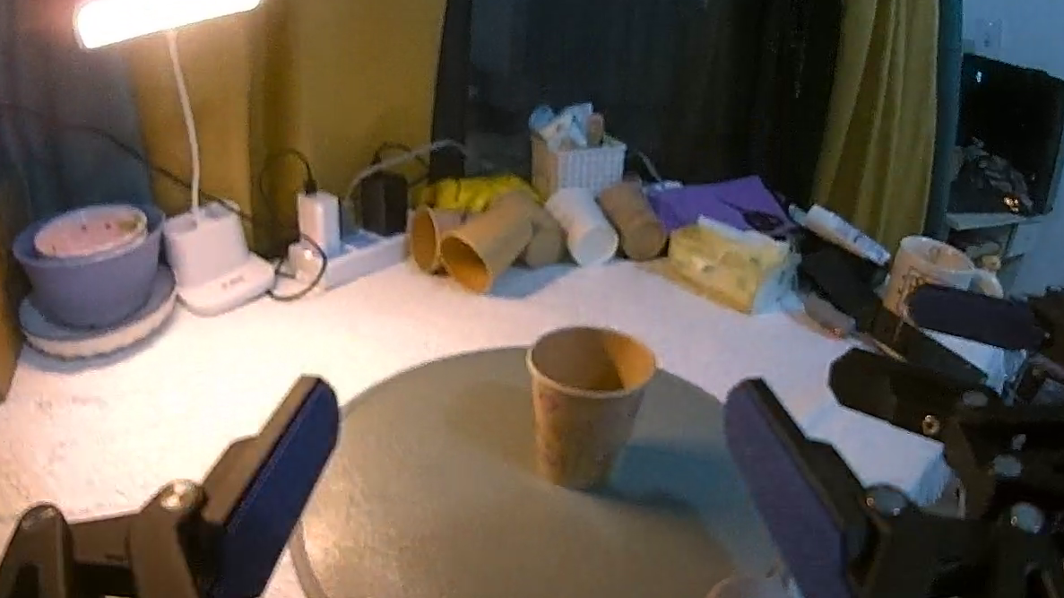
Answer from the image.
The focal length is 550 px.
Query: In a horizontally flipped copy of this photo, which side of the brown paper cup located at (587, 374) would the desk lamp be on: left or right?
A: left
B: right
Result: B
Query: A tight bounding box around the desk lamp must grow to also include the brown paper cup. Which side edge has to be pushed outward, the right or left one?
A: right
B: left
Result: A
